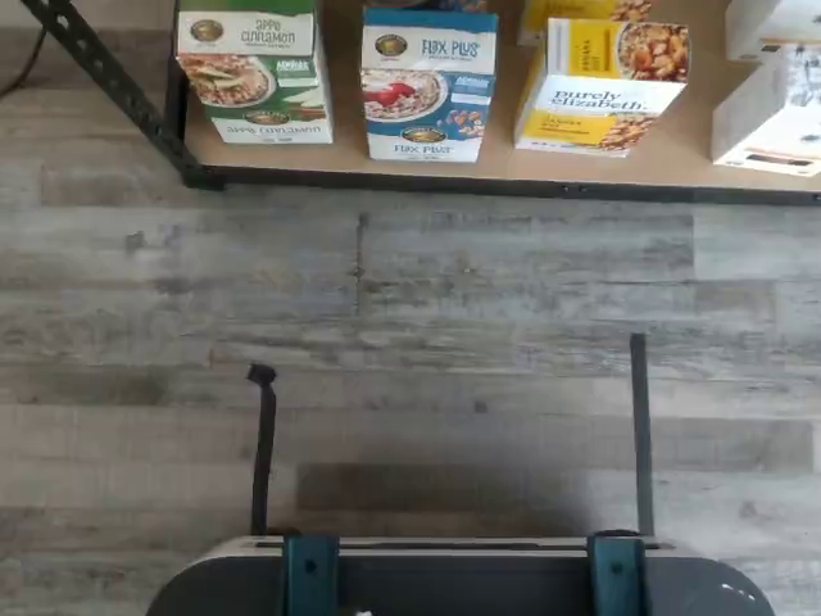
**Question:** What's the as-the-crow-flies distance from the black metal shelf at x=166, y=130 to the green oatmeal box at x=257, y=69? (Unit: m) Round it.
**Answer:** 0.13 m or so.

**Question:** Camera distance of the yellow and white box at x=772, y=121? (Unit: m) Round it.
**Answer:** Looks like 0.78 m.

